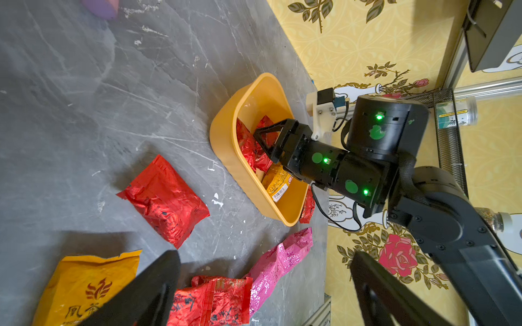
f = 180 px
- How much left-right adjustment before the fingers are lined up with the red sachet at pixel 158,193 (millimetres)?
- left 106 millimetres
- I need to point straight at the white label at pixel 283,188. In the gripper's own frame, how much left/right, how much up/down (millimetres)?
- right 45 millimetres; down 134 millimetres
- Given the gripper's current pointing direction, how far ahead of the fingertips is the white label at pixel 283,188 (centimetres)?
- around 24.8 centimetres
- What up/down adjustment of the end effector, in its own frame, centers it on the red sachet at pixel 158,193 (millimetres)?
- down 25 millimetres
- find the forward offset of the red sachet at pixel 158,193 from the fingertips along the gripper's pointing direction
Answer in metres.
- around 0.089 metres
